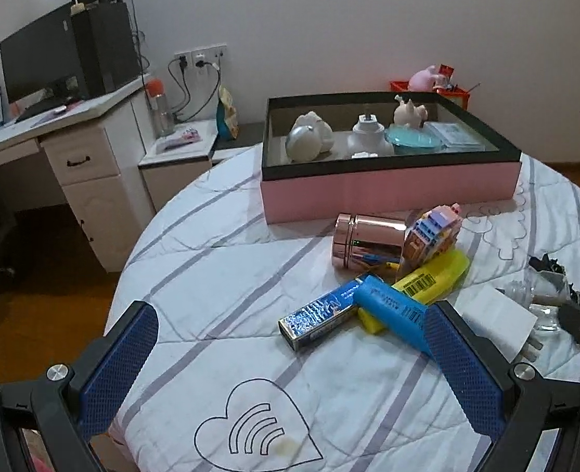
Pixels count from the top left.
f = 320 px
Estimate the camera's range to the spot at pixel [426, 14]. It's about 43.1 inches away.
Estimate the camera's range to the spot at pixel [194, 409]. It's about 6.5 inches away.
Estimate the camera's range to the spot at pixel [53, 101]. It's about 42.3 inches away.
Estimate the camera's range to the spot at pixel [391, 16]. It's about 43.7 inches away.
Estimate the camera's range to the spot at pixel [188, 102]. It's about 51.9 inches away.
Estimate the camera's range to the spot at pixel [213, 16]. It's about 43.1 inches away.
